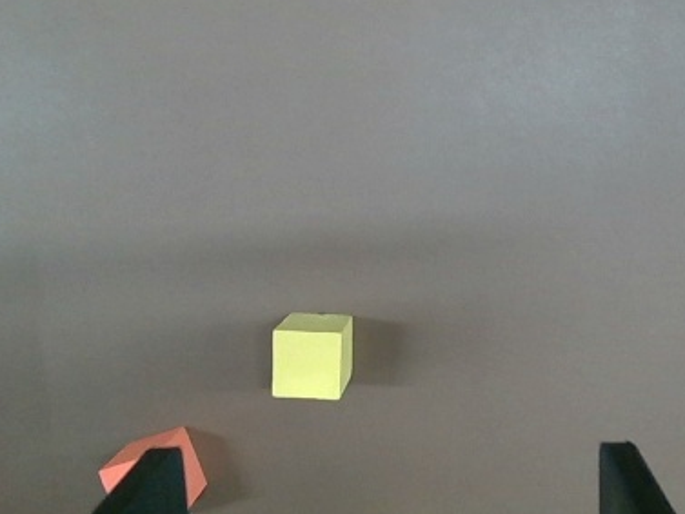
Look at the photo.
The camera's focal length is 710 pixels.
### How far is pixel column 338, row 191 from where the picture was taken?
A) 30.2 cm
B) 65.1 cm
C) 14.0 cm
B

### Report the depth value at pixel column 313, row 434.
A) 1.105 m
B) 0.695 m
B

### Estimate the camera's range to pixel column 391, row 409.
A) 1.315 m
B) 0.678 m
B

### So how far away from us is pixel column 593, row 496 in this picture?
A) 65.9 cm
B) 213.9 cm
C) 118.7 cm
A

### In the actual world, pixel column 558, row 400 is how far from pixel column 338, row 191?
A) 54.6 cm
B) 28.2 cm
B

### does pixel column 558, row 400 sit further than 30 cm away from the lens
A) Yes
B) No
A

